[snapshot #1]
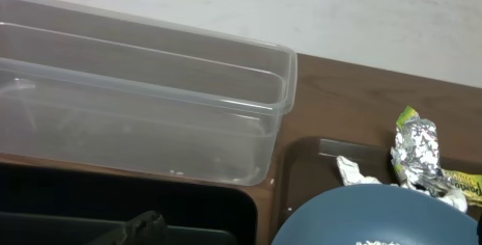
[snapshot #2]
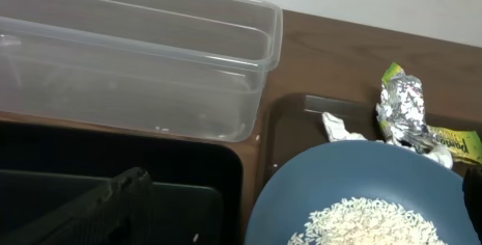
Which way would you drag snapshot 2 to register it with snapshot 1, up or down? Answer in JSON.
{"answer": "down"}
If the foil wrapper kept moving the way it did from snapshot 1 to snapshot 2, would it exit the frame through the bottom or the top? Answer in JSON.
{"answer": "the top"}
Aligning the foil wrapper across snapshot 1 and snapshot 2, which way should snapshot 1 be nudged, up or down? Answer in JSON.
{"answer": "up"}
